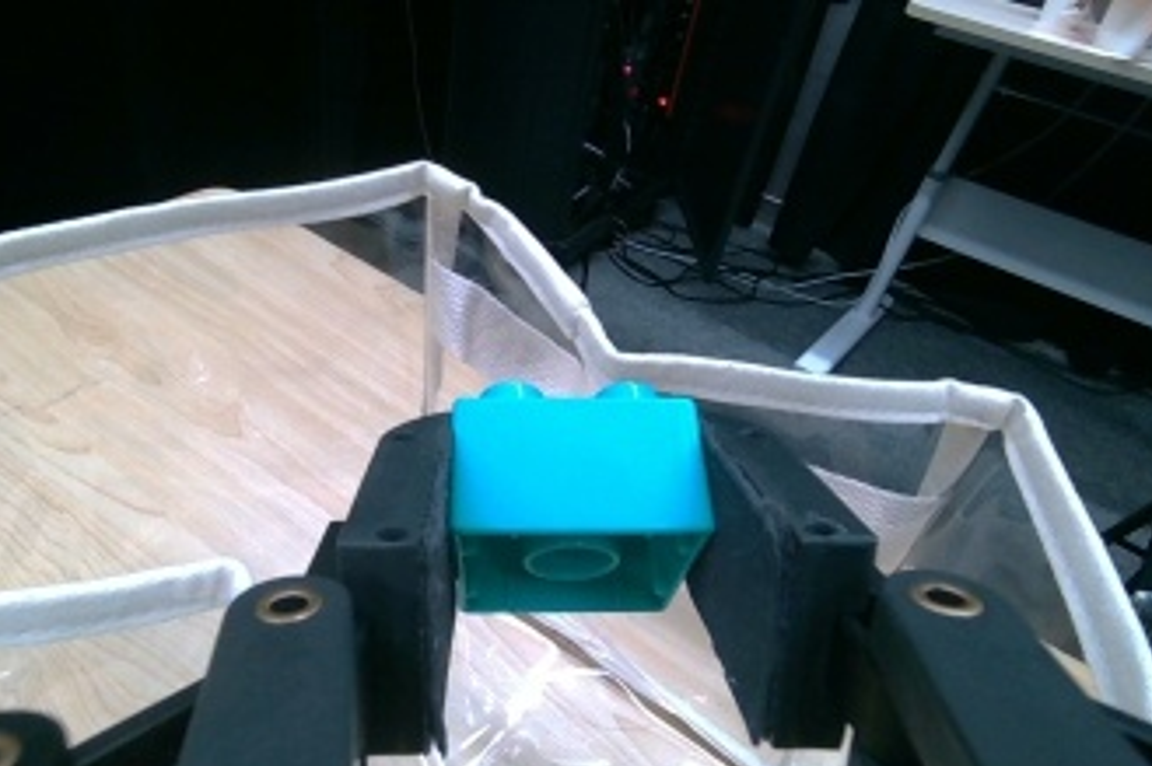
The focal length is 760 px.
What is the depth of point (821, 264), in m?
1.997
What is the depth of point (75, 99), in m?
1.259
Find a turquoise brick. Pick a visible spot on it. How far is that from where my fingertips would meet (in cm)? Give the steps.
Where the fingertips would meet: at (570, 464), depth ≈ 11.2 cm
Turquoise brick: at (576, 501), depth ≈ 9.5 cm
Ahead = object depth − fingertip depth = 9.5 − 11.2 = -1.7 cm
Right of the fingertips ≈ -0.1 cm
Down from the fingertips ≈ 0.4 cm
Total distance = √(ahead² + right² + down²) = √((-1.7)² + (-0.1)² + 0.4²) = 1.7 cm
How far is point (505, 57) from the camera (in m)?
1.424
